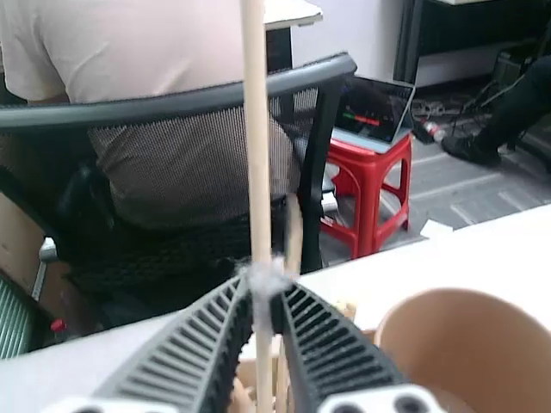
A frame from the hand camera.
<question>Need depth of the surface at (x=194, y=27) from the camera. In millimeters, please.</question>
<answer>480mm</answer>
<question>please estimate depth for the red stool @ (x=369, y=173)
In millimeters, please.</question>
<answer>1125mm</answer>
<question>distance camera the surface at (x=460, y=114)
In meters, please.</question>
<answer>1.939m</answer>
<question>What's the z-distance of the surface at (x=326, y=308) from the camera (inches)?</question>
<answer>4.1in</answer>
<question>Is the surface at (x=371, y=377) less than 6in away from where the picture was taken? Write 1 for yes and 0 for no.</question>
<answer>1</answer>
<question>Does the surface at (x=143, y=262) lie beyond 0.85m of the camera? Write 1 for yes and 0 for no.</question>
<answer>0</answer>
